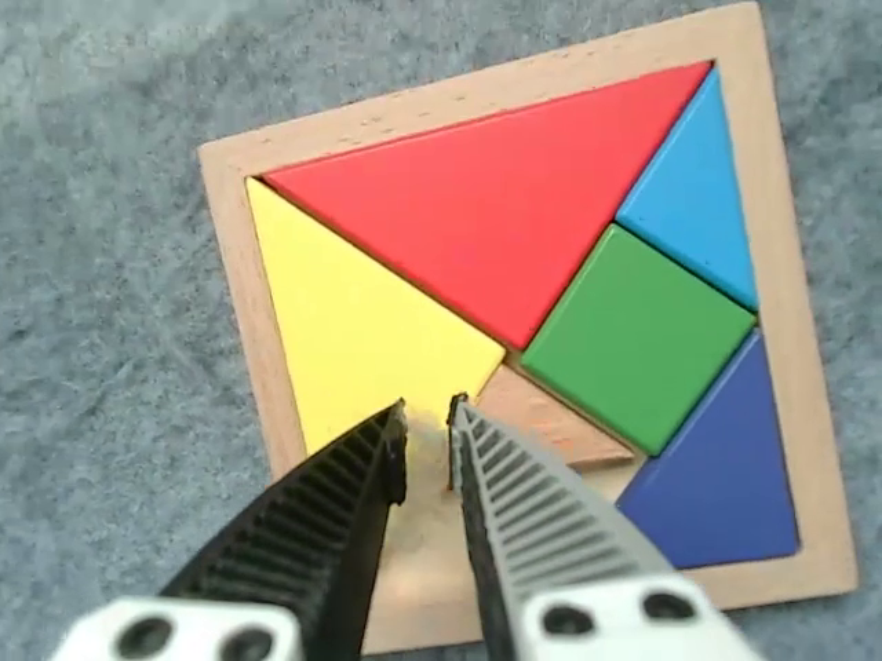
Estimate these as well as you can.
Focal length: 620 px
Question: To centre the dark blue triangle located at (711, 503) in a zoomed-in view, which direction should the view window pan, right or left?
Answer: right

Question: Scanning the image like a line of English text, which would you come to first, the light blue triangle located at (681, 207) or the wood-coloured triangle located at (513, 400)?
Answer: the wood-coloured triangle

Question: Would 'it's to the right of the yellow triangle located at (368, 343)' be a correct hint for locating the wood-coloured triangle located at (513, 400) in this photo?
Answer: yes

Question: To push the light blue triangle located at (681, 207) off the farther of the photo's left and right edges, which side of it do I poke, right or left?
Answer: right

